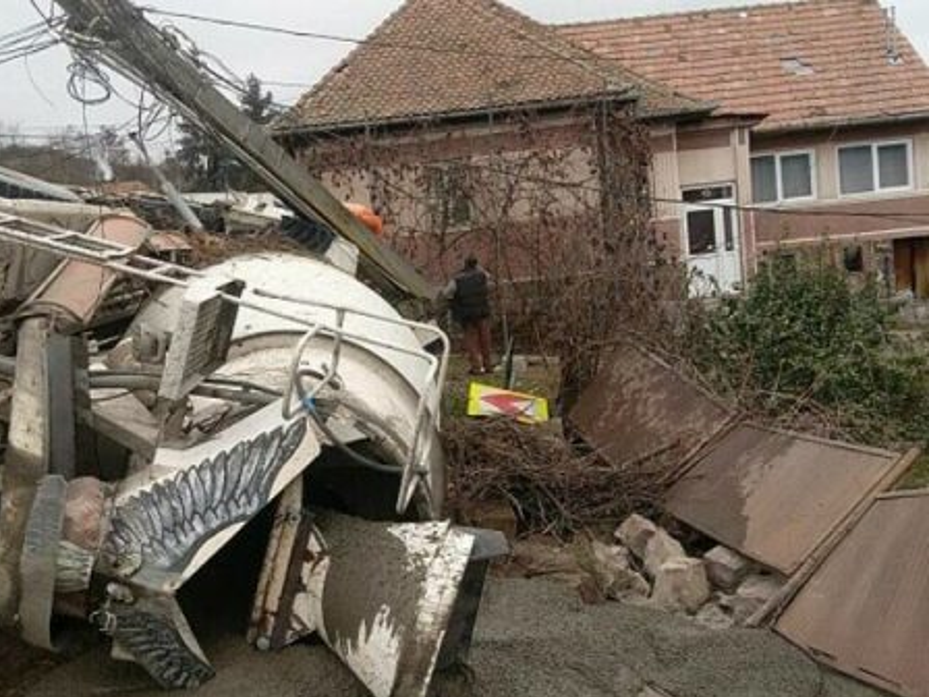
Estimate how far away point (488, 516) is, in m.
7.05
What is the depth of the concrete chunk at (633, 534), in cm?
676.6
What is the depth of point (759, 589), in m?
5.78
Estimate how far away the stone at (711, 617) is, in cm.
565.2
